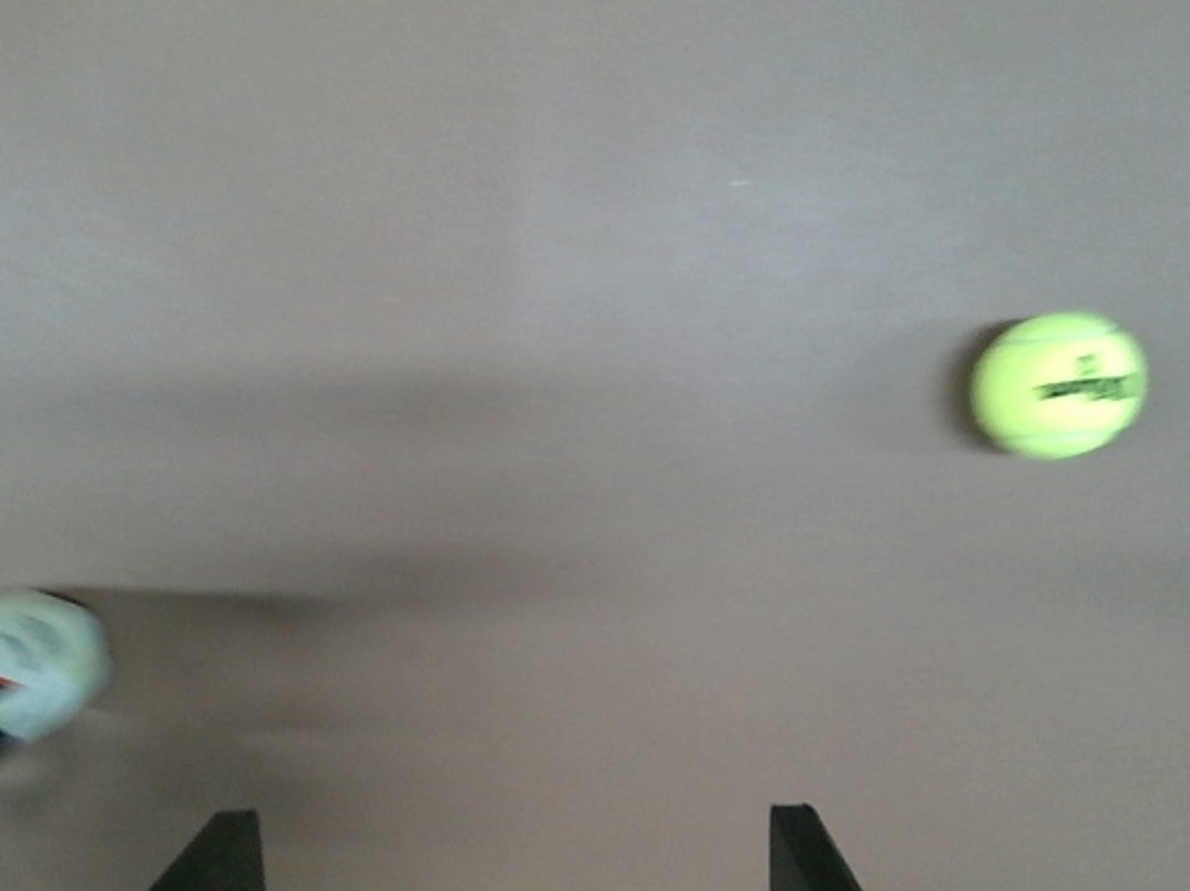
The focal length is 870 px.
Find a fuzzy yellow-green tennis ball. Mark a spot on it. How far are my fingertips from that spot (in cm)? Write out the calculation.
Where the fingertips would meet: at (516, 823), depth: about 16.4 cm
Fuzzy yellow-green tennis ball: at (1061, 382), depth: about 38.0 cm
Ahead = object depth - fingertip depth = 38.0 - 16.4 = 21.6 cm
Right of the fingertips: about 22.8 cm
Down from the fingertips: about -11.6 cm
Straight-line distance = sqrt(ahead^2 + right^2 + down^2) = sqrt(21.6^2 + 22.8^2 + (-11.6)^2) = 33.5 cm
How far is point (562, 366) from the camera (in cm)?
44.3
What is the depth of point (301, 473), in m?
0.459
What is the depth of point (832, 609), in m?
0.467
